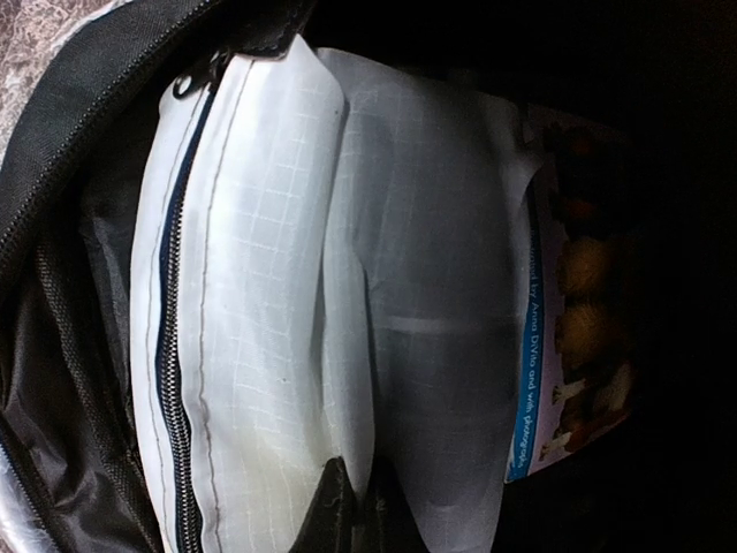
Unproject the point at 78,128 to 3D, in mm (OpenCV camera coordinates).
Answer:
(-70, -37, 77)

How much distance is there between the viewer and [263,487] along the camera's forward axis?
87 mm

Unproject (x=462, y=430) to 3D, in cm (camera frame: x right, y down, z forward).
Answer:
(3.1, 4.6, 10.9)

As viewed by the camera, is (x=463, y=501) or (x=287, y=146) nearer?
(x=287, y=146)

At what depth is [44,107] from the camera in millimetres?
79

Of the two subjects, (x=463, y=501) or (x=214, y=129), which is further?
(x=463, y=501)

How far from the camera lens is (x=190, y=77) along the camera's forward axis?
8.3 centimetres

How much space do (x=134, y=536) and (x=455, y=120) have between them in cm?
17.8

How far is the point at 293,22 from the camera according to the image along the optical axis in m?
0.079

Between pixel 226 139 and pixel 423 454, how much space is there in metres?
0.097

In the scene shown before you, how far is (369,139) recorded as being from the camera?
10.0cm

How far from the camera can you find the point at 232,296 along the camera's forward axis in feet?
0.277

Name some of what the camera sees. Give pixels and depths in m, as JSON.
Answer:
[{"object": "white pouch", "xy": [266, 289], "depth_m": 0.085}]

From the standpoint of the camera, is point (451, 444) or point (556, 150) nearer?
point (451, 444)

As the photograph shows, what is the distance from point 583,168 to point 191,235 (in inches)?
5.51

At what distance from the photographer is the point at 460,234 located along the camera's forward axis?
11.1 cm

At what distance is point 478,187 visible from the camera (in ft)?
0.375
